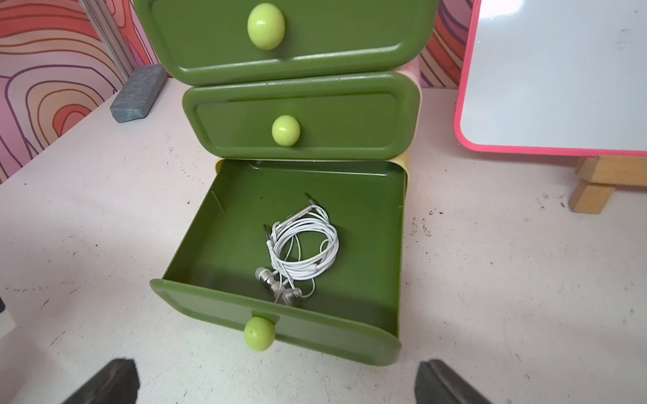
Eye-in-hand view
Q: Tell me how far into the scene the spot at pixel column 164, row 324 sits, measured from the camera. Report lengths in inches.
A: Depth: 10.4 in.
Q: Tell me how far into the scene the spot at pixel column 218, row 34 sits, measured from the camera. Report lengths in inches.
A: Depth: 8.3 in.
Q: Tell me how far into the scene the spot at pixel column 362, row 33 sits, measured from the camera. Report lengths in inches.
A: Depth: 7.9 in.
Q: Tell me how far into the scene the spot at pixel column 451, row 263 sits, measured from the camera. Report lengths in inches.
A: Depth: 11.2 in.
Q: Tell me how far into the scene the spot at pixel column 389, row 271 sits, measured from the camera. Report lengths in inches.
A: Depth: 11.0 in.
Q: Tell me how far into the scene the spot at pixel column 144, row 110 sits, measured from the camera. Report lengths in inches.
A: Depth: 21.0 in.
